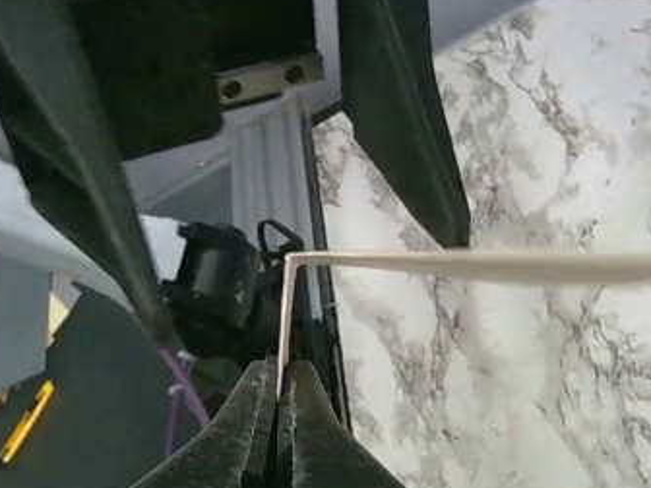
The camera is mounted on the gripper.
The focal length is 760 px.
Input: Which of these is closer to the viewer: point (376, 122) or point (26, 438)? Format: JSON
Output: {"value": "point (376, 122)"}
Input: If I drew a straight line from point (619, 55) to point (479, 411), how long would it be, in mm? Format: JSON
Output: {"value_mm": 310}
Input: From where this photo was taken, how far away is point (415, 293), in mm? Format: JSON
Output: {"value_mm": 612}
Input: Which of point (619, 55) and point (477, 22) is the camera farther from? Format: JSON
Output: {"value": "point (477, 22)"}
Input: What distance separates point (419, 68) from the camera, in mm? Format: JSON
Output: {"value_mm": 180}
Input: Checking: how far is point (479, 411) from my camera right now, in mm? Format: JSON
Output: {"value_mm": 529}
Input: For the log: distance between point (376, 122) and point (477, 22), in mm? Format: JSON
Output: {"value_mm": 606}
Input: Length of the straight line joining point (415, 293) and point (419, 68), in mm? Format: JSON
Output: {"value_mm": 442}
